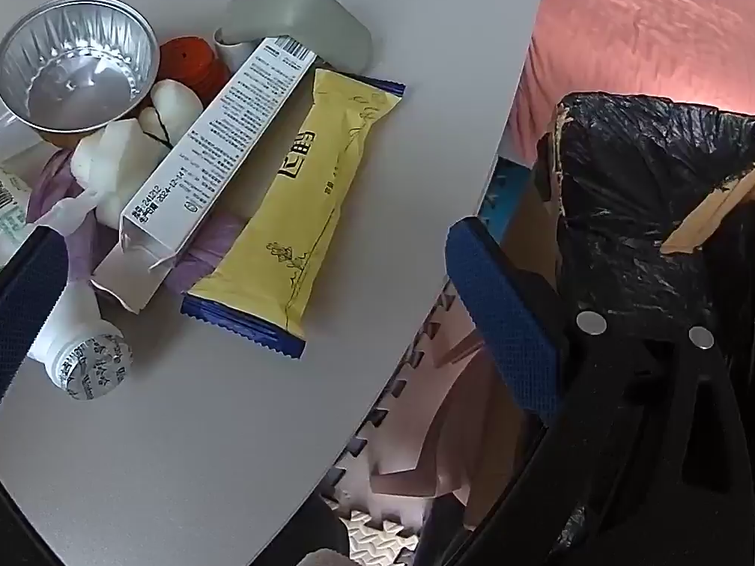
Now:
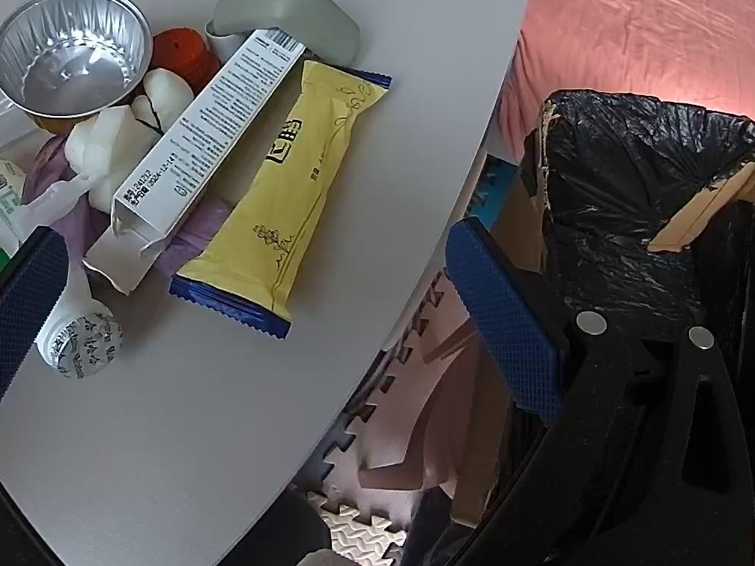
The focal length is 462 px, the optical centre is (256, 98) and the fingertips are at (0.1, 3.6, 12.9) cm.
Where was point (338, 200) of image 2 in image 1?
[351, 214]
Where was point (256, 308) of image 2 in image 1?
[270, 327]
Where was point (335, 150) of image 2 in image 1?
[349, 162]
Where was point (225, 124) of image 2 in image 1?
[236, 137]
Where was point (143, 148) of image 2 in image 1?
[151, 162]
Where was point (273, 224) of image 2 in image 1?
[287, 241]
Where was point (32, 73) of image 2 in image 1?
[36, 85]
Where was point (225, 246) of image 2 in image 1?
[237, 264]
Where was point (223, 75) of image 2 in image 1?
[233, 85]
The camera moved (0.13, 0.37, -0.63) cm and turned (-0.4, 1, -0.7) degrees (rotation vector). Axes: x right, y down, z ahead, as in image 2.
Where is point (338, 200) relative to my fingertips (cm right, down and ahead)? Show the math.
In image 1: (351, 214)
Lens distortion: too large to triangulate
Depth ≈ 20.9 cm
Right of the camera ≈ 3.8 cm
Down from the camera ≈ 4.8 cm
Offset = (right, down, depth) - fingertips = (3.8, 4.8, 20.9) - (0.1, 3.6, 12.9) = (3.7, 1.2, 8.0) cm
Is that point where the fingertips would close? no
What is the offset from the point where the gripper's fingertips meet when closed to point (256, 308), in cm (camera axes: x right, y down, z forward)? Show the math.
In image 1: (270, 327)
Lens distortion: too large to triangulate
Depth ≈ 16.0 cm
Right of the camera ≈ 0.0 cm
Down from the camera ≈ 7.9 cm
Offset = (right, down, depth) - fingertips = (0.0, 7.9, 16.0) - (0.1, 3.6, 12.9) = (-0.1, 4.3, 3.1) cm
Is that point where the fingertips would close? no
